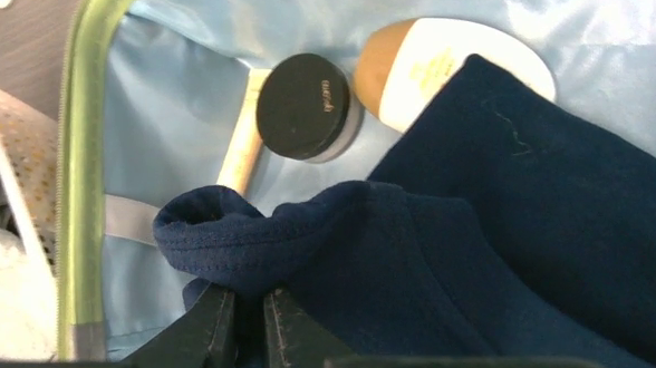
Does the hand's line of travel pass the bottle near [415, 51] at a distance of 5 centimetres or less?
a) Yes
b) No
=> b
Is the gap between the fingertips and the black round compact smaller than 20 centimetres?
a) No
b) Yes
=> b
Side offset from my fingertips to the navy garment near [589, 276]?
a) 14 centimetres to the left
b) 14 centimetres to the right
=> b
